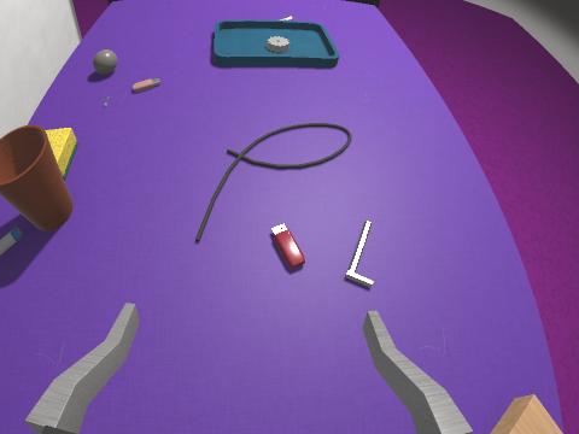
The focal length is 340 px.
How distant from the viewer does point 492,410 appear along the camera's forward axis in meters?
0.264

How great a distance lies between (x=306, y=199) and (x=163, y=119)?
22.6 centimetres

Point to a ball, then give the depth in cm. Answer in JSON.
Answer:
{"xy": [105, 62], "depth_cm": 44.4}

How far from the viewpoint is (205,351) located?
27.3 cm

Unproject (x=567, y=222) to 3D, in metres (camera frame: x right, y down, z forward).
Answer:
(1.816, 0.035, 1.674)

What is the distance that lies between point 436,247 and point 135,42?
0.615 m

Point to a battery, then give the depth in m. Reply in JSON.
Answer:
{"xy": [4, 244], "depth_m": 0.279}

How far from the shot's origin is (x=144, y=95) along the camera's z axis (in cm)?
44.8

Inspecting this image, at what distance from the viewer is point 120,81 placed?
46.5cm

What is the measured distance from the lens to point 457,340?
304 mm

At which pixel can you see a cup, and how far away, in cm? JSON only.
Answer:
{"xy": [33, 186], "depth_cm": 24.7}

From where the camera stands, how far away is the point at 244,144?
0.412m

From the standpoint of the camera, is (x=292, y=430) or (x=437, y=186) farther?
(x=437, y=186)

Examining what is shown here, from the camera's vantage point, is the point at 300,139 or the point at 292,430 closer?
the point at 292,430

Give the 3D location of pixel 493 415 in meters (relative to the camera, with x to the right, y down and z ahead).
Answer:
(0.214, 0.203, 0.261)

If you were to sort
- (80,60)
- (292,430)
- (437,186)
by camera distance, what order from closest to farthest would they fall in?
1. (292,430)
2. (437,186)
3. (80,60)

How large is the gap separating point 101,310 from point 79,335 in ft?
0.114

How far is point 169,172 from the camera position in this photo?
37.4 cm

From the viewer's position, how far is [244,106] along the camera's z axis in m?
0.453

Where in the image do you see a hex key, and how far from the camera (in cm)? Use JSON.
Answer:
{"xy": [357, 257], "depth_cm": 33.6}

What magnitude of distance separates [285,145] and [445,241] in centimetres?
23.0

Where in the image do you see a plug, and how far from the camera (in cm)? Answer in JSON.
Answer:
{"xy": [288, 246], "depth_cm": 33.0}
